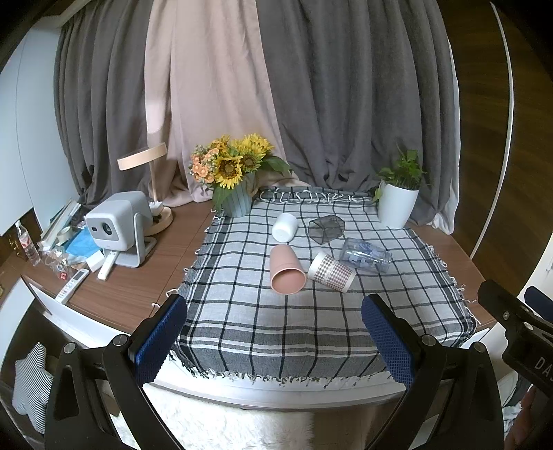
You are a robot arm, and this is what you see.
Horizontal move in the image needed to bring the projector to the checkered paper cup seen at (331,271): right.
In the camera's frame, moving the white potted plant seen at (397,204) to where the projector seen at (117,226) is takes 79 cm to the left, 8 cm down and 18 cm back.
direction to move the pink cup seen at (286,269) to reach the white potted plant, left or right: right
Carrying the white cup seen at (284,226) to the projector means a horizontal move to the left in the frame.
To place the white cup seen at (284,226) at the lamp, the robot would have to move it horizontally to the left in the image.
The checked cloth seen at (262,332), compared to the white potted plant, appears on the left side in the image.
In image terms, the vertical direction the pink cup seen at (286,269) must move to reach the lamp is up.
